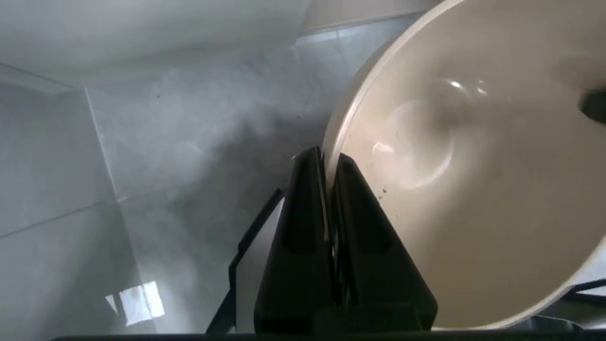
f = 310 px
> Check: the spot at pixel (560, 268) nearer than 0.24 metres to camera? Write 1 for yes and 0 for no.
1
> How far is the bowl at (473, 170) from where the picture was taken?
0.168 metres
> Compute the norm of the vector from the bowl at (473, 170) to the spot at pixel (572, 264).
0.060 metres
